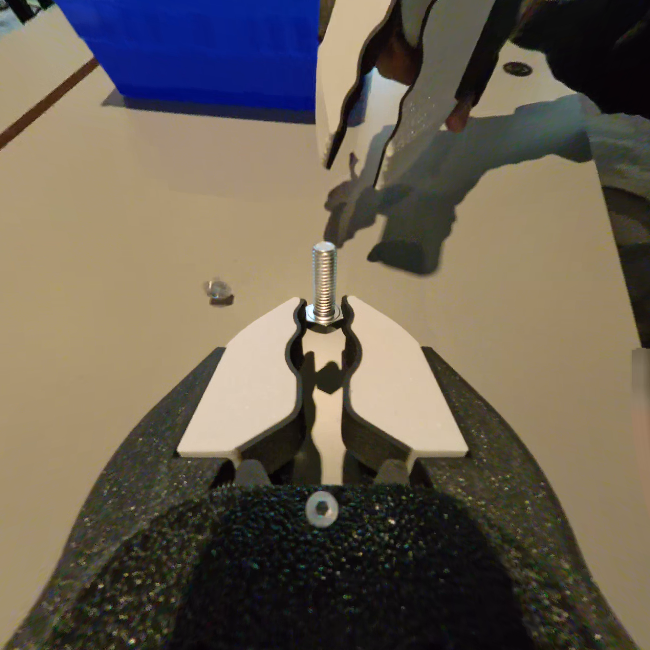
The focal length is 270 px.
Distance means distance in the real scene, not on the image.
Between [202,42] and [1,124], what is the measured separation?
243mm

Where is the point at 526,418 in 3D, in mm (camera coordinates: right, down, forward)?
(122, 57, 165)

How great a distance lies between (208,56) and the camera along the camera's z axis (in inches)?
10.48

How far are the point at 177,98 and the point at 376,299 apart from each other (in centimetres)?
33.4

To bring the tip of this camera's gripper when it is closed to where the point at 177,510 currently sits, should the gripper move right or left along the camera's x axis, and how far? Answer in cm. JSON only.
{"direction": "left", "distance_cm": 2.7}

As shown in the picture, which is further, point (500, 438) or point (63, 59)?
point (63, 59)

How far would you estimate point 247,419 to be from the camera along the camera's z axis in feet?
0.23

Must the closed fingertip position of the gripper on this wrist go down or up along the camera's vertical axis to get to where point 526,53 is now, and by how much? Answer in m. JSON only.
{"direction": "up", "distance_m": 0.339}

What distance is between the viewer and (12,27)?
2.19 meters

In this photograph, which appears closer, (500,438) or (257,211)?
(500,438)

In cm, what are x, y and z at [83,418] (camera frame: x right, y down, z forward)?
(-14.8, 5.8, 16.7)

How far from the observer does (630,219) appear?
319 millimetres

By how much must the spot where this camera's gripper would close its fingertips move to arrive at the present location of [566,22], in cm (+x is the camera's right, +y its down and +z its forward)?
(17.3, -20.7, 5.1)

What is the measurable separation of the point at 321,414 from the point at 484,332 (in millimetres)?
125

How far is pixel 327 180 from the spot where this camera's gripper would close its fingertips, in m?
0.17

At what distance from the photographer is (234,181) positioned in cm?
25.6

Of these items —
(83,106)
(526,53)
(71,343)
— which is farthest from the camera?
(526,53)

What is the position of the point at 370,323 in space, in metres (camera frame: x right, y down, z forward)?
(0.018, -0.001, 0.109)

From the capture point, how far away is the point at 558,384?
6.83 inches

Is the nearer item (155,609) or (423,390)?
(155,609)

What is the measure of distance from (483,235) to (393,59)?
0.14m

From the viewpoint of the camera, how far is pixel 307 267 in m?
0.21

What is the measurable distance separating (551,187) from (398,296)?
0.19 metres

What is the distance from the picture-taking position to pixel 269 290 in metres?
0.21

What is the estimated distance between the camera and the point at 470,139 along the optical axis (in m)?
0.28

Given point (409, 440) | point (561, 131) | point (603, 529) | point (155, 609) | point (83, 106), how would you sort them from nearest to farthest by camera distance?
1. point (155, 609)
2. point (409, 440)
3. point (603, 529)
4. point (561, 131)
5. point (83, 106)

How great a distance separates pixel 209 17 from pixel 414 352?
1.112 feet
